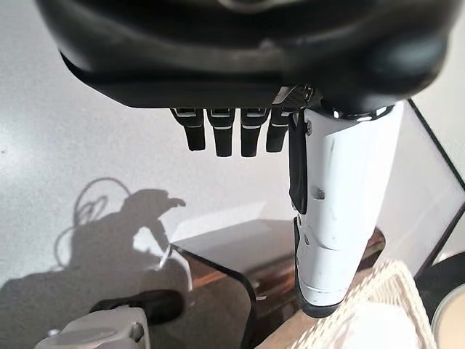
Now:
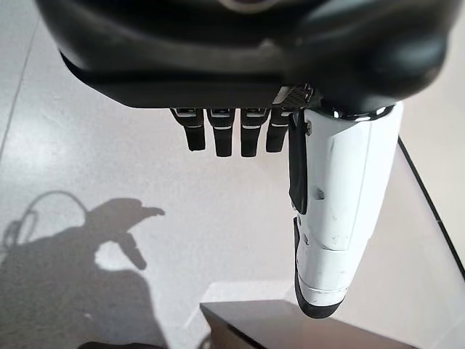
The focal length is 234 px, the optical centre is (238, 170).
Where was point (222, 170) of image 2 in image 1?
[167, 118]
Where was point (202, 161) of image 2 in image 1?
[141, 113]
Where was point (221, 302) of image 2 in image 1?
[199, 243]
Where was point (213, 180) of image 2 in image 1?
[160, 131]
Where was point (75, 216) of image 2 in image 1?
[15, 205]
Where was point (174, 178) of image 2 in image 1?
[114, 139]
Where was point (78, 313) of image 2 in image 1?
[53, 290]
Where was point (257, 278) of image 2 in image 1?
[231, 213]
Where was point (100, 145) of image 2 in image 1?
[15, 125]
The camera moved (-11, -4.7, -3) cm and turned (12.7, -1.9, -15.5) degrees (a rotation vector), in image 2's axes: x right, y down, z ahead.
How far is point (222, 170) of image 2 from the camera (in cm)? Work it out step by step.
Same point in image 1: (167, 118)
Lens distortion: small
Corrected for the turn = (167, 118) rotated by (-12.7, 1.9, 15.5) degrees = (186, 155)
Disparity in x = 186 − 222 = -36 px
Pixels from centre = 186 − 238 = -52 px
Depth = (focal length × move right − pixels from centre × move ahead) ÷ disparity = (234 × (-11) − (-52) × (-3)) ÷ (-36) = (-2574 − 156) ÷ (-36) = -2730 ÷ (-36) = 75.8 cm
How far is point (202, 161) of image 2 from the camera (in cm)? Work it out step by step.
Same point in image 1: (141, 113)
Lens distortion: small
Corrected for the turn = (141, 113) rotated by (-12.7, 1.9, 15.5) degrees = (164, 144)
Disparity in x = 164 − 202 = -38 px
Pixels from centre = 164 − 238 = -74 px
Depth = (focal length × move right − pixels from centre × move ahead) ÷ disparity = (234 × (-11) − (-74) × (-3)) ÷ (-38) = (-2574 − 222) ÷ (-38) = -2796 ÷ (-38) = 73.6 cm
